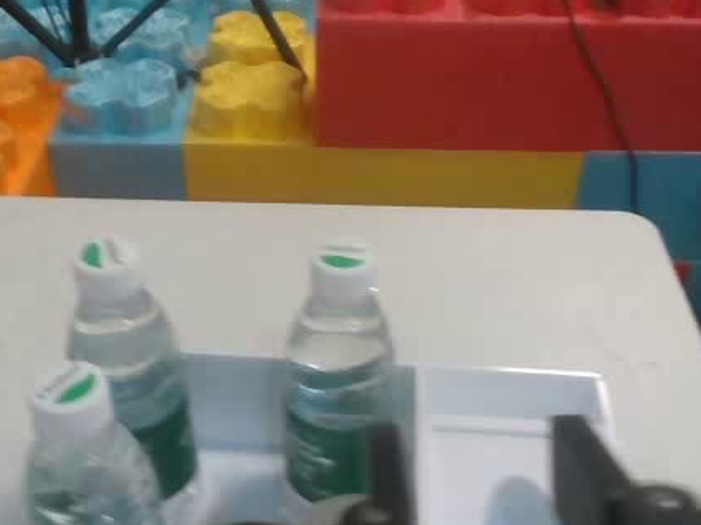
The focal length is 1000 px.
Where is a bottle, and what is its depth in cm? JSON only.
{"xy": [91, 491], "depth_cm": 41.9}
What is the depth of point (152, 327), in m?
0.50
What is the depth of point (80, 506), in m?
0.42
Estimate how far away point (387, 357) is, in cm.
50.5
